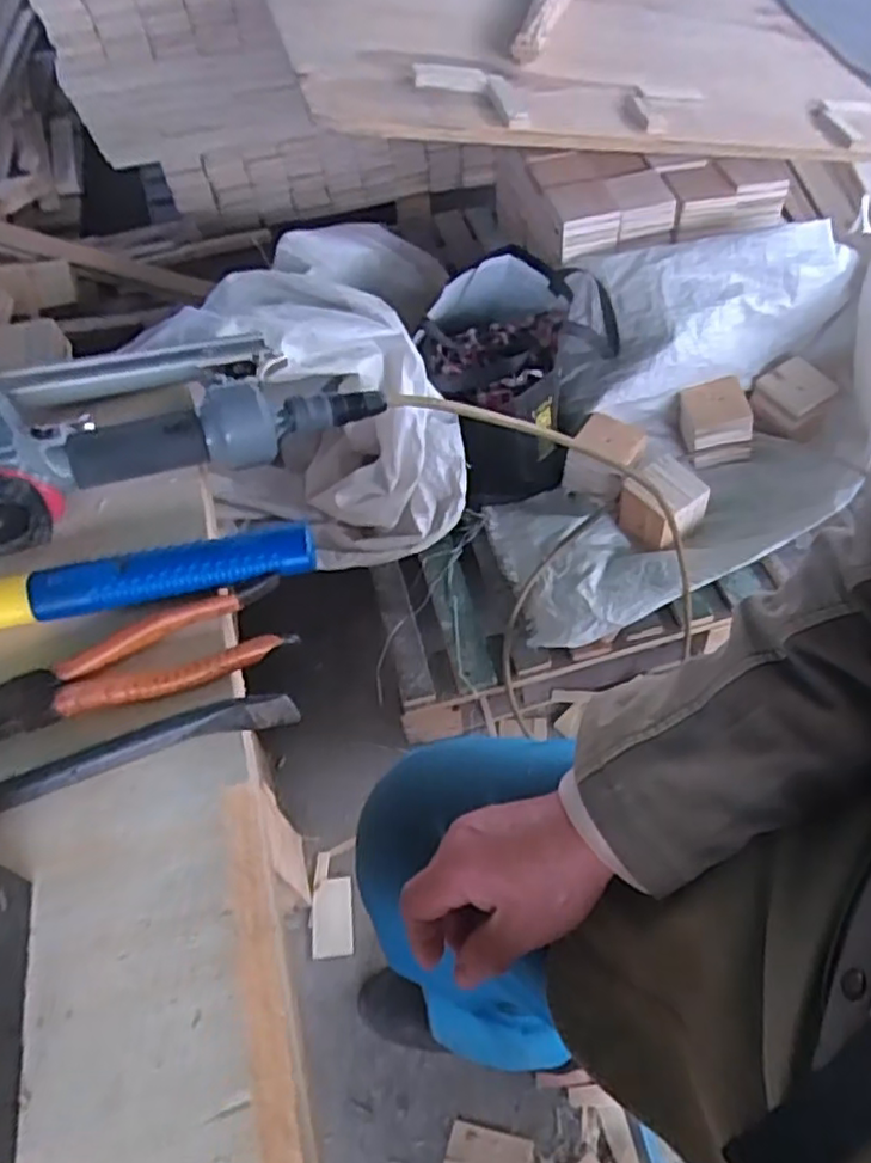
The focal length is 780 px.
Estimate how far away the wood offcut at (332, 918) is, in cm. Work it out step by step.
Edge pixels: (330, 877), (334, 959)
Physical size ≈ 10.5 cm
Apparent size = sqrt((334 - 330)^2 + (959 - 877)^2) = 82 px
Distance = focal length * physical size / apparent size = 780 * 10.5 / 82 = 99.9 cm
